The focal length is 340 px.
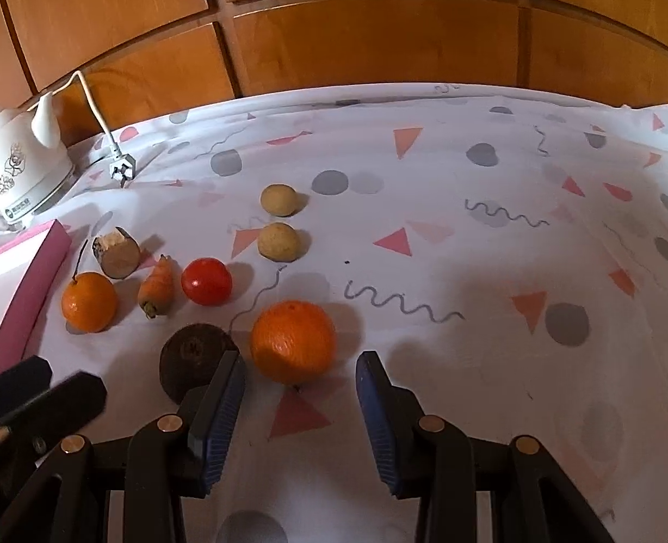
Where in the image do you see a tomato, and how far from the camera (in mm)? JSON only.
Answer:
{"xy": [206, 281], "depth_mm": 182}

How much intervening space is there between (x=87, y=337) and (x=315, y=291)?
15.5 centimetres

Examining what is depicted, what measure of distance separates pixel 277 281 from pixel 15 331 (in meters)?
0.207

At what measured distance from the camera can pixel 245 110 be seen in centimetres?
38.5

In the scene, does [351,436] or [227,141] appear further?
[227,141]

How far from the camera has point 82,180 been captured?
14.34 inches

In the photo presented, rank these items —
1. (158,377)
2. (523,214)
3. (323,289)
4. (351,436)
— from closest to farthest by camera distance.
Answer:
1. (351,436)
2. (158,377)
3. (323,289)
4. (523,214)

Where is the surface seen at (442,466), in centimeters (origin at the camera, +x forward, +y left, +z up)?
(6.4, -2.6, -4.4)

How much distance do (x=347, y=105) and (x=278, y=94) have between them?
87 mm

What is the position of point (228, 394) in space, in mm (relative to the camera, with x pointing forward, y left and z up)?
(95, 32, -38)

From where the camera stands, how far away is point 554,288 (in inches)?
6.85

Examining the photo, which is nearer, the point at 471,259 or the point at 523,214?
the point at 471,259

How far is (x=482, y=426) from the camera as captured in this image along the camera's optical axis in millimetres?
128

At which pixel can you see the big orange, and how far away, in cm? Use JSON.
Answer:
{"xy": [294, 340], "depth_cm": 13.6}

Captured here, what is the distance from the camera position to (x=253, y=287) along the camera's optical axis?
0.660 feet

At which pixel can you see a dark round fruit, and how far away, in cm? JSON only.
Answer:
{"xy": [197, 361], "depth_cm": 14.1}

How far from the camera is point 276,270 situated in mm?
209

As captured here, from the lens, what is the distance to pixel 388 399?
0.093 meters

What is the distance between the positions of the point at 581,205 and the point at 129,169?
1.547 feet

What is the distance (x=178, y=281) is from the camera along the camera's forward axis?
0.686ft
